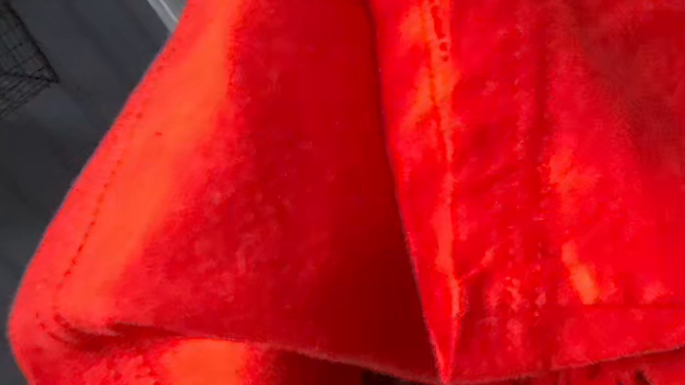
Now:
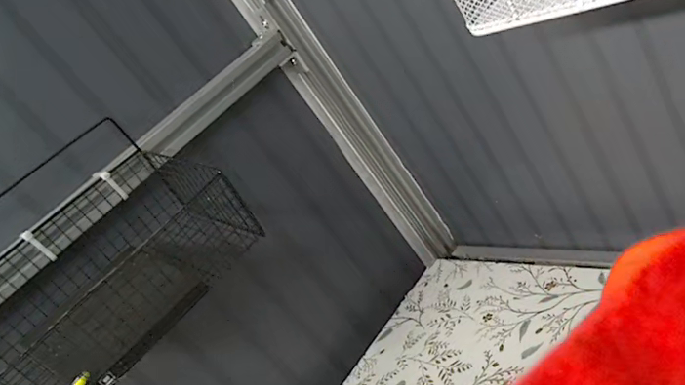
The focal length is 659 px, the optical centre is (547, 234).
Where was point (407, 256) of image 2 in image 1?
hidden
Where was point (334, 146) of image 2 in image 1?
[165, 35]
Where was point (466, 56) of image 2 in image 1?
out of view
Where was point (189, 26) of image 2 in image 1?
out of view
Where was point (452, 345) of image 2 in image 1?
hidden
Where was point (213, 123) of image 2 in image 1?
out of view
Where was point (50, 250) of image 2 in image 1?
out of view
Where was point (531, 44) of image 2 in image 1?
out of view
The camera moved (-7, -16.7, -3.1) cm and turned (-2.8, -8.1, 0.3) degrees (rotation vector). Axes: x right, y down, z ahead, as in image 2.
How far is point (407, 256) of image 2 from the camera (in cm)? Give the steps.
Match in image 1: hidden, so can't triangulate
Estimated depth ≈ 103.4 cm
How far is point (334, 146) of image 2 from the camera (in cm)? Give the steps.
Match in image 1: (165, 35)
Lens distortion: small, but non-square pixels can throw off triangulation
Estimated depth ≈ 93.4 cm
